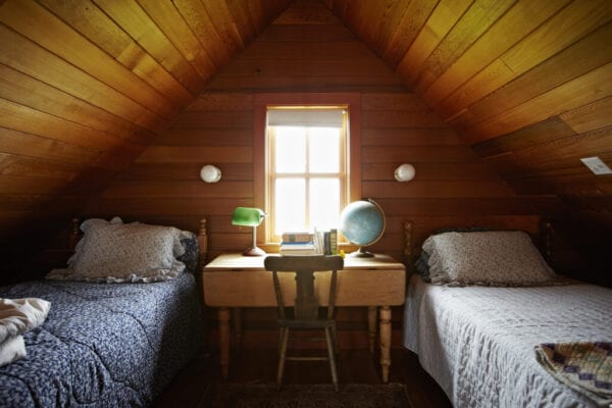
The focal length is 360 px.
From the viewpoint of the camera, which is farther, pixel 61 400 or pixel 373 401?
pixel 373 401

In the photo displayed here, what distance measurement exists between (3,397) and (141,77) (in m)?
1.63

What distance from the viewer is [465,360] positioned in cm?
162

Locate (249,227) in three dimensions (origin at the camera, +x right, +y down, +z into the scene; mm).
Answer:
(-423, 179, 2719)

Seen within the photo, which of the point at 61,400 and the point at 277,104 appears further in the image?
the point at 277,104

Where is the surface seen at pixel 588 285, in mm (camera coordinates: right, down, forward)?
(1679, 483, 2166)

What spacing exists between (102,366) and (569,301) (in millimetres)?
2096

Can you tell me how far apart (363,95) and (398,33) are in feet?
1.79

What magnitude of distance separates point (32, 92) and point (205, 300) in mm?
1358

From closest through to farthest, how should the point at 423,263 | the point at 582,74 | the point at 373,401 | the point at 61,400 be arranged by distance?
1. the point at 61,400
2. the point at 582,74
3. the point at 373,401
4. the point at 423,263

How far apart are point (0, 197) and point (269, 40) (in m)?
1.98

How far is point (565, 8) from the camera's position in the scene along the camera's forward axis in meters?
1.30

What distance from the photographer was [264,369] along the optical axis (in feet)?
7.79

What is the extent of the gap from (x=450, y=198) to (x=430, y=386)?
4.21ft

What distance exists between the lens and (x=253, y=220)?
2.40 meters

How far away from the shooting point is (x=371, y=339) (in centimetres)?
258

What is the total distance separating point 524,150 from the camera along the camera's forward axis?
2213 millimetres

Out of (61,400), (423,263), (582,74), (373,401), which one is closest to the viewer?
(61,400)

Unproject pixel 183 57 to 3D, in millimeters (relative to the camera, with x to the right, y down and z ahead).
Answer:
(-737, -877, 2180)

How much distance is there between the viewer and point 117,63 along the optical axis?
1808 millimetres

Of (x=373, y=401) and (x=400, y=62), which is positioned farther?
(x=400, y=62)

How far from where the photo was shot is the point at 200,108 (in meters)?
2.69

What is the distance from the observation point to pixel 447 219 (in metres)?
2.69
